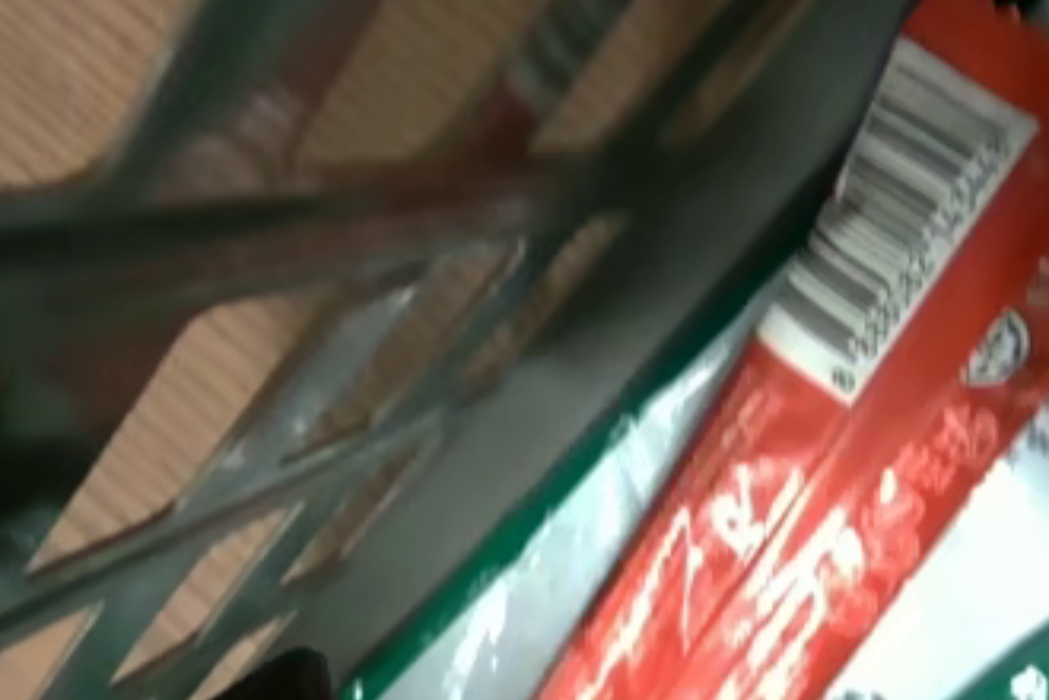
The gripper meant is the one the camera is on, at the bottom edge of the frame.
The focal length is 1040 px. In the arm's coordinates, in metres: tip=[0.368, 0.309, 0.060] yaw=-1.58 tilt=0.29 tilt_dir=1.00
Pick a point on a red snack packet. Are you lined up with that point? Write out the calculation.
Red snack packet: pixel (1028, 176)
Where the gripper would land: (712, 580)
Gap right in the picture ≈ 0.028 m
Gap up in the picture ≈ 0.045 m
Picture right, in the arm's axes = (cos(yaw), sin(yaw)) = (cos(-1.58), sin(-1.58)) = (-0.009, -1.000)
Picture up, in the arm's axes = (-sin(yaw), cos(yaw)) = (1.000, -0.009)
Move = gap right * picture right + gap up * picture up = 0.028 * (-0.009, -1.000) + 0.045 * (1.000, -0.009) = (0.045, -0.028) m
New position = tip + move = (0.368, 0.309) + (0.045, -0.028) = (0.413, 0.281) m
Distance to move = sqrt(0.045^2 + (-0.028)^2) = 0.053 m
Lined up (within 0.02 m)? 0.053 >= 0.02, so no
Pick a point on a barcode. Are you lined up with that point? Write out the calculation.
Barcode: pixel (942, 138)
Where the gripper would land: (712, 580)
Gap right in the picture ≈ 0.020 m
Gap up in the picture ≈ 0.048 m
Picture right, in the arm's axes = (cos(yaw), sin(yaw)) = (cos(-1.58), sin(-1.58)) = (-0.009, -1.000)
Picture up, in the arm's axes = (-sin(yaw), cos(yaw)) = (1.000, -0.009)
Move = gap right * picture right + gap up * picture up = 0.020 * (-0.009, -1.000) + 0.048 * (1.000, -0.009) = (0.048, -0.020) m
New position = tip + move = (0.368, 0.309) + (0.048, -0.020) = (0.416, 0.289) m
Distance to move = sqrt(0.048^2 + (-0.020)^2) = 0.052 m
Lined up (within 0.02 m)? 0.052 >= 0.02, so no
